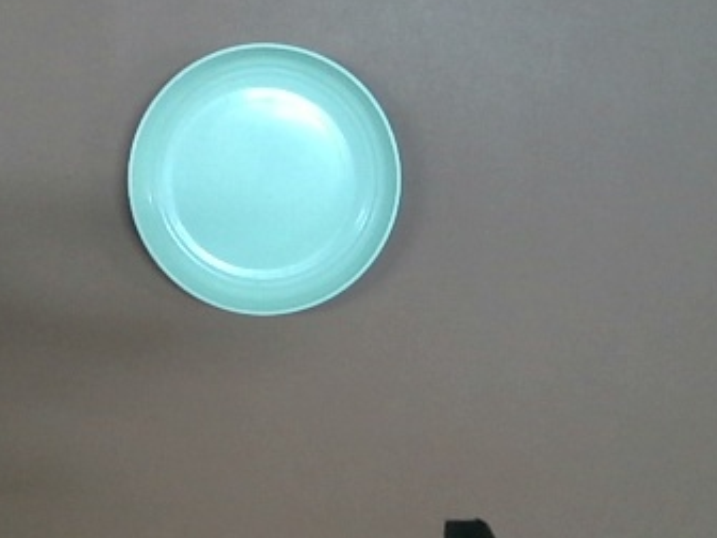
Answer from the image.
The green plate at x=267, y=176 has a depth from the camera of 0.608 meters.
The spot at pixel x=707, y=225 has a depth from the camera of 0.669 meters.
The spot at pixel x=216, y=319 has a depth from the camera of 0.634 meters.
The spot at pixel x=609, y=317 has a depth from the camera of 0.674 meters.
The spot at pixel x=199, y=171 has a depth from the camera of 0.600 meters.
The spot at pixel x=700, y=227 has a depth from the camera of 0.669 meters.
